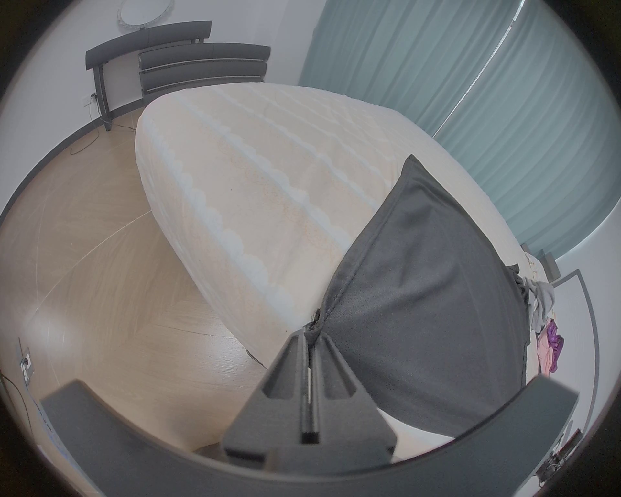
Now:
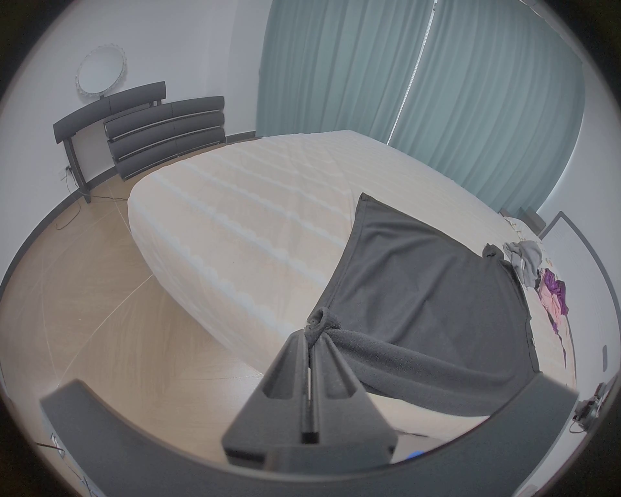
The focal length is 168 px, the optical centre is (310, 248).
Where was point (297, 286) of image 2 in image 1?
[311, 243]
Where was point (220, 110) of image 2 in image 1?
[263, 60]
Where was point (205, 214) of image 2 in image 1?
[215, 132]
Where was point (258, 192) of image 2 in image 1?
[287, 126]
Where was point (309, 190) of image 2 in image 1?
[347, 142]
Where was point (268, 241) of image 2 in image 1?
[285, 177]
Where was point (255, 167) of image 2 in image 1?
[290, 105]
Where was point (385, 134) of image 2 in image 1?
[431, 128]
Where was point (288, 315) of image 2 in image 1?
[287, 280]
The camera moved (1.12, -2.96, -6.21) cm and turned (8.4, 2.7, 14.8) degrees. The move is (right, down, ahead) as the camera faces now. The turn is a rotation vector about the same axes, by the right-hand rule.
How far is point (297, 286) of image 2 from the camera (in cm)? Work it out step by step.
Same point in image 1: (311, 243)
Lens distortion: small
With the camera's turn undone = (311, 243) rotated by (-8.4, -2.7, -14.8) degrees = (305, 268)
Parallax in y = 268 - 286 = -18 px
Pixels from centre = 268 - 248 = 20 px
Depth = (focal length * move down - pixels from centre * move ahead) / parallax = (168 * (-2.96) - 20 * (-6.21)) / (-18) = (-497.28 - (-124.2)) / (-18) = -373.08 / (-18) = 20.7 cm
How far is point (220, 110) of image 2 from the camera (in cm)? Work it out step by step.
Same point in image 1: (263, 60)
Lens distortion: too large to triangulate
Depth ~ 134.5 cm
